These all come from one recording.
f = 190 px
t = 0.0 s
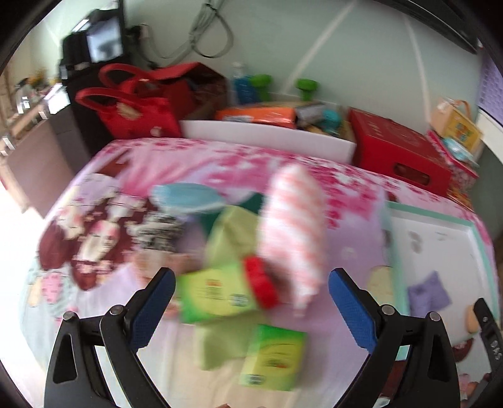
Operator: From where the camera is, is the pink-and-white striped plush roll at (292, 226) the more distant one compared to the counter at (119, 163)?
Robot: no
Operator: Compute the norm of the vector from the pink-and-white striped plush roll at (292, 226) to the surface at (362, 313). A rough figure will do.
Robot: roughly 10 cm
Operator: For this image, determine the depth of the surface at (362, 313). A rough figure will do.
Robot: roughly 7 cm
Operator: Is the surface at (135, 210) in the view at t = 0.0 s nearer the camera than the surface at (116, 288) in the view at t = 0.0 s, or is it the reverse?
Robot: the surface at (116, 288) in the view at t = 0.0 s
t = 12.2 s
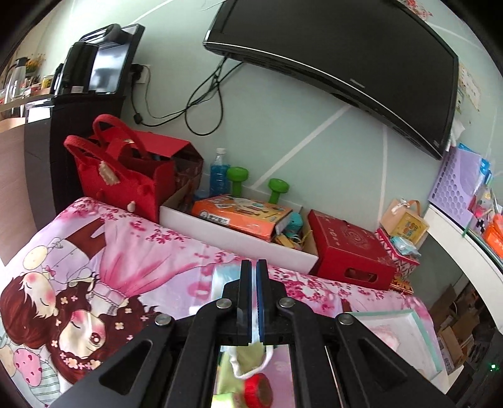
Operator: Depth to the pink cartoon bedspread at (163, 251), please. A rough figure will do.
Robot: roughly 37 cm
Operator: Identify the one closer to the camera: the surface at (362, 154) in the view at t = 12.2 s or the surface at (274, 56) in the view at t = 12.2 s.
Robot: the surface at (274, 56) in the view at t = 12.2 s
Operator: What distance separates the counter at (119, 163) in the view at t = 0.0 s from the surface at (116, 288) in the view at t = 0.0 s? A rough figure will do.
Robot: roughly 30 cm
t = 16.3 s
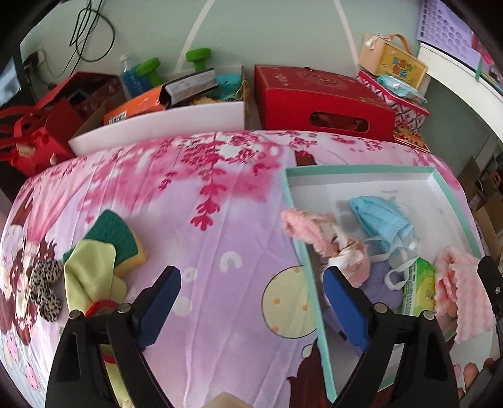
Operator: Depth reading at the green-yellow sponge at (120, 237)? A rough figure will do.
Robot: roughly 16 cm
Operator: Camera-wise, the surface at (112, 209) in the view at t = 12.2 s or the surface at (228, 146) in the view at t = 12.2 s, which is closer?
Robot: the surface at (112, 209) in the view at t = 12.2 s
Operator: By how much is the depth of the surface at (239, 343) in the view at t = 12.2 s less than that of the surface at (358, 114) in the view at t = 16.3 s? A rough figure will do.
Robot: 27 cm
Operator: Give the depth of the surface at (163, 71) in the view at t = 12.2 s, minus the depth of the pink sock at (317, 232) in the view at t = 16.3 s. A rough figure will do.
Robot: 40 cm
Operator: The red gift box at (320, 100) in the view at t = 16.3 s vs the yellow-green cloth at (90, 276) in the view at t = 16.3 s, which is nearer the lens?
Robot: the yellow-green cloth
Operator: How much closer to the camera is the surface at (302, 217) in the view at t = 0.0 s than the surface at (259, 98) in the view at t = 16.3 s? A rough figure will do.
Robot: 24 cm
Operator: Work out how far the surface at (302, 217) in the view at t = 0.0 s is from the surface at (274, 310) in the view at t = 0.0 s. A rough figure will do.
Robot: roughly 10 cm
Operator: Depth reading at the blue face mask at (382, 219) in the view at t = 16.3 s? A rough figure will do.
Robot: roughly 15 cm
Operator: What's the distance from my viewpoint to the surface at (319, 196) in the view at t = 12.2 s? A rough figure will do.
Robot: roughly 72 cm
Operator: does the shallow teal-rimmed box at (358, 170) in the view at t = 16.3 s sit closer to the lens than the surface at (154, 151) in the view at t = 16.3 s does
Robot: yes
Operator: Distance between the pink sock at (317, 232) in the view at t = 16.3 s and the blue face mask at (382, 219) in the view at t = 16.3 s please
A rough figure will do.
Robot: roughly 7 cm
